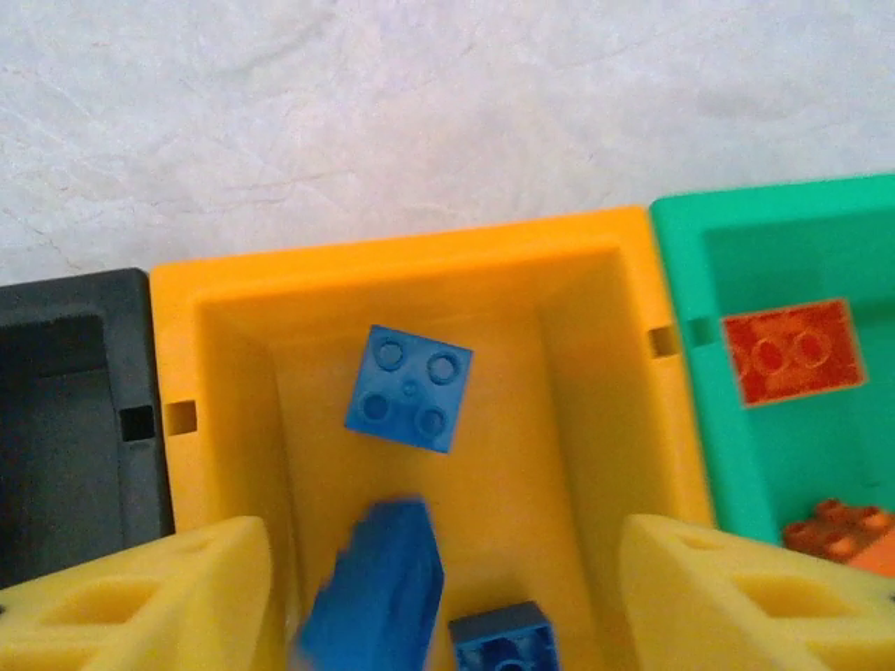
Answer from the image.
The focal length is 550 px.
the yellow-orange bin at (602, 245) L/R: Right.
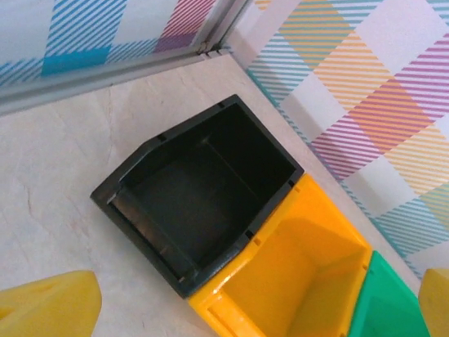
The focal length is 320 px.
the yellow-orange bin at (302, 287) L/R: Right.
